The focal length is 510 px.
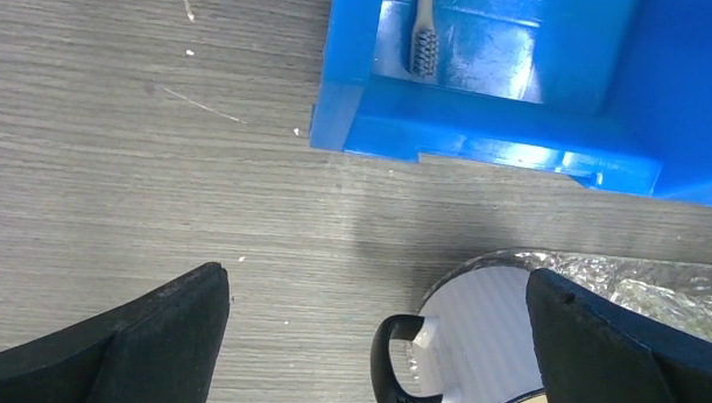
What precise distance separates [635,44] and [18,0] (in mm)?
259

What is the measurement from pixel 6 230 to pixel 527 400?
0.808ft

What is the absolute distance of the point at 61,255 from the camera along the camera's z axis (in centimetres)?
25.4

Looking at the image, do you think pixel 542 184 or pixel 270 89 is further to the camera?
pixel 542 184

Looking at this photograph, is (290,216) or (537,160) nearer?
(537,160)

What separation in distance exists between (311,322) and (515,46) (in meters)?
0.18

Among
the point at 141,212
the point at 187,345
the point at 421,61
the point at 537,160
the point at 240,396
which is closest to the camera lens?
the point at 187,345

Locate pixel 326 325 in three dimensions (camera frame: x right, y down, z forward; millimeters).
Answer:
(-16, 69, 281)

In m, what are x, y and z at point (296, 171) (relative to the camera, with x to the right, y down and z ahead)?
(-0.028, -0.014, 0.244)

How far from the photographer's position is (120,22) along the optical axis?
0.702 ft

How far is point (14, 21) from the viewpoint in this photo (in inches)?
8.34

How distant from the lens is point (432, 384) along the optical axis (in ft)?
0.71

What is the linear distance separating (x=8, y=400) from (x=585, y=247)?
0.884 ft

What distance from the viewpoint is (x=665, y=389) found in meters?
0.07

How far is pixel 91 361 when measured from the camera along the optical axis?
0.08 metres

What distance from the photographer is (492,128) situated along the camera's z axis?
0.19 metres

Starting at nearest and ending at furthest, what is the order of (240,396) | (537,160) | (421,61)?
(537,160), (421,61), (240,396)

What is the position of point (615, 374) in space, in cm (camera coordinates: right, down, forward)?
(4.8, 3.2, 8.8)

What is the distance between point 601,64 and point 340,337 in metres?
0.20

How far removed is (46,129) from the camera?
230 mm

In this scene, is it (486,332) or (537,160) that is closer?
(537,160)

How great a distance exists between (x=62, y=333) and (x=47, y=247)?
0.18 metres

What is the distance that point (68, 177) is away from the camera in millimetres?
239
